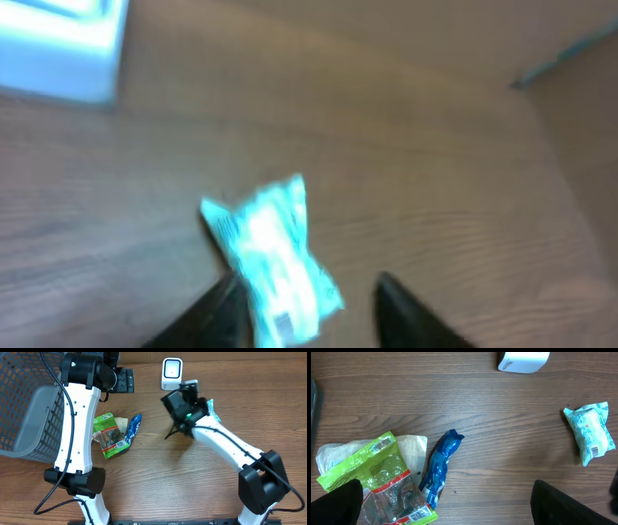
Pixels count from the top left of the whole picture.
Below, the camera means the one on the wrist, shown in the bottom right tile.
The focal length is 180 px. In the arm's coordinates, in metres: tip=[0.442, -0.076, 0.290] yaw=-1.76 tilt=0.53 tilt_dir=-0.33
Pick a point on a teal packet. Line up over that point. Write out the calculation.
Teal packet: at (591, 432)
Spot straight below the gripper: (432, 450)
Gap right in the image ≈ 0.328 m
Gap up in the image ≈ 0.043 m
Image right, in the arm's axes = (cos(yaw), sin(yaw)) = (cos(-1.76), sin(-1.76)) = (-0.188, -0.982)
Image up, in the arm's axes = (-sin(yaw), cos(yaw)) = (0.982, -0.188)
Move = gap right * image right + gap up * image up = 0.328 * (-0.188, -0.982) + 0.043 * (0.982, -0.188) = (-0.019, -0.330) m
Target = tip + move = (0.442, -0.076) + (-0.019, -0.330) = (0.423, -0.406) m
Distance to move = sqrt((-0.019)^2 + (-0.330)^2) = 0.331 m
Lined up before the move (within 0.02 m)? 0.331 >= 0.02, so no
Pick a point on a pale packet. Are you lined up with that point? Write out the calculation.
Pale packet: at (411, 449)
Spot straight below the gripper: (432, 450)
Gap right in the image ≈ -0.044 m
Gap up in the image ≈ 0.004 m
Image right, in the arm's axes = (cos(yaw), sin(yaw)) = (cos(-1.76), sin(-1.76)) = (-0.188, -0.982)
Image up, in the arm's axes = (-sin(yaw), cos(yaw)) = (0.982, -0.188)
Move = gap right * image right + gap up * image up = -0.044 * (-0.188, -0.982) + 0.004 * (0.982, -0.188) = (0.012, 0.042) m
Target = tip + move = (0.442, -0.076) + (0.012, 0.042) = (0.454, -0.034) m
Distance to move = sqrt(0.012^2 + 0.042^2) = 0.044 m
Lined up (within 0.02 m)? 0.044 >= 0.02, so no
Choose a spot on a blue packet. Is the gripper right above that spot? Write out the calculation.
Blue packet: at (440, 464)
Spot straight below the gripper: (432, 450)
Gap right in the image ≈ 0.016 m
Gap up in the image ≈ -0.023 m
Image right, in the arm's axes = (cos(yaw), sin(yaw)) = (cos(-1.76), sin(-1.76)) = (-0.188, -0.982)
Image up, in the arm's axes = (-sin(yaw), cos(yaw)) = (0.982, -0.188)
Move = gap right * image right + gap up * image up = 0.016 * (-0.188, -0.982) + (-0.023) * (0.982, -0.188) = (-0.026, -0.011) m
Target = tip + move = (0.442, -0.076) + (-0.026, -0.011) = (0.416, -0.087) m
Distance to move = sqrt((-0.026)^2 + (-0.011)^2) = 0.028 m
Lined up (within 0.02 m)? 0.028 >= 0.02, so no
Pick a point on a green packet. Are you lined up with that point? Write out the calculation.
Green packet: at (372, 467)
Spot straight below the gripper: (432, 450)
Gap right in the image ≈ -0.107 m
Gap up in the image ≈ -0.026 m
Image right, in the arm's axes = (cos(yaw), sin(yaw)) = (cos(-1.76), sin(-1.76)) = (-0.188, -0.982)
Image up, in the arm's axes = (-sin(yaw), cos(yaw)) = (0.982, -0.188)
Move = gap right * image right + gap up * image up = -0.107 * (-0.188, -0.982) + (-0.026) * (0.982, -0.188) = (-0.005, 0.110) m
Target = tip + move = (0.442, -0.076) + (-0.005, 0.110) = (0.437, 0.034) m
Distance to move = sqrt((-0.005)^2 + 0.110^2) = 0.110 m
Lined up (within 0.02 m)? 0.110 >= 0.02, so no
